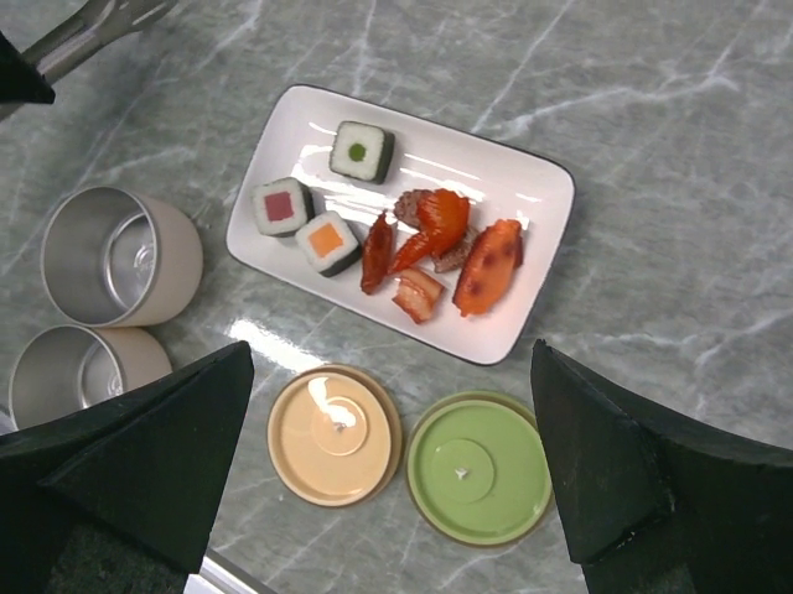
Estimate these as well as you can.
Looking through the camera, the green lid is about 0.360 m away.
The plate located at (511,185) lies roughly 0.245 m from the fingertips.
Horizontally, the green-topped sushi block located at (362,154) is offset from the gripper to the left.
